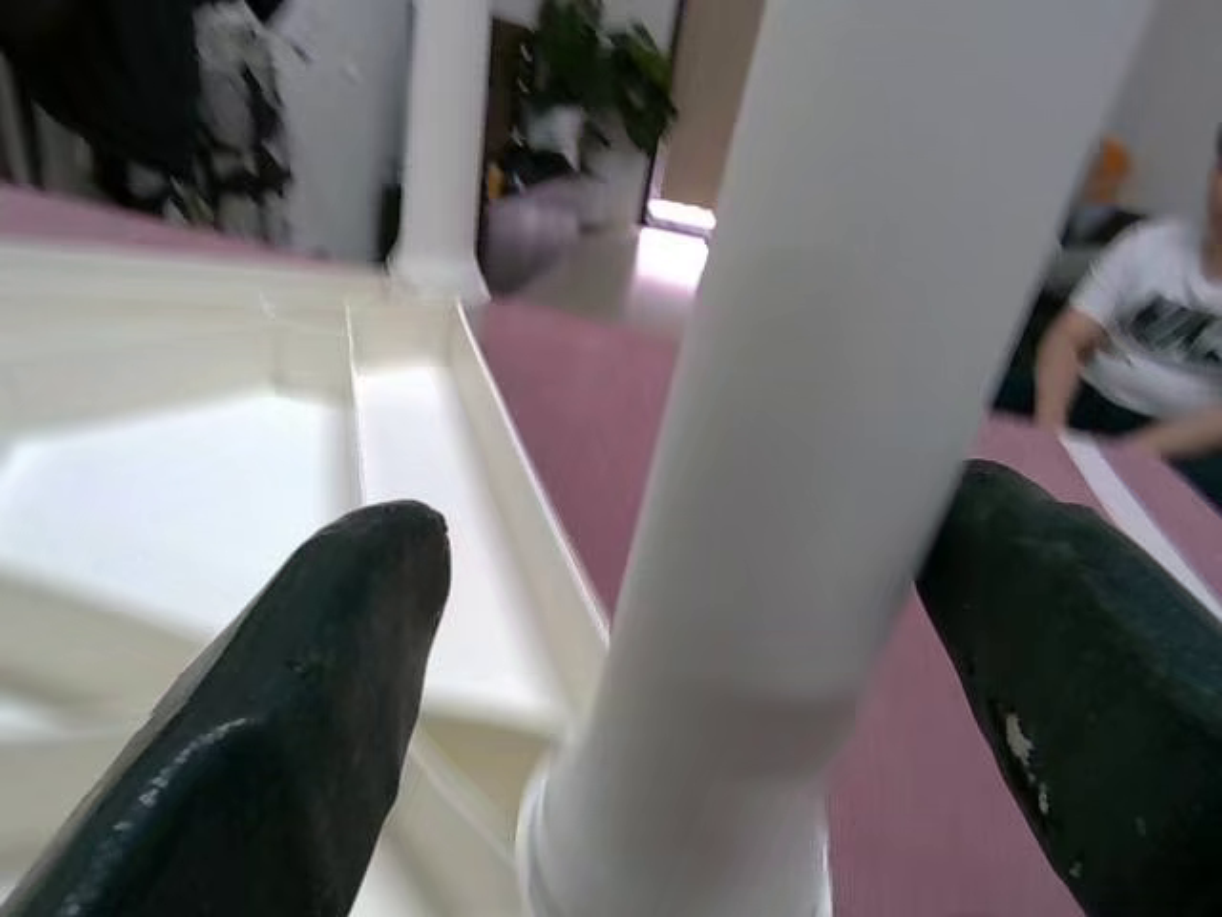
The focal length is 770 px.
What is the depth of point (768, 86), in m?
0.07
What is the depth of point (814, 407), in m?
0.07
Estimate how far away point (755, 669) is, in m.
0.08
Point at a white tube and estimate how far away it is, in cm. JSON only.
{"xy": [913, 138], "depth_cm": 6.2}
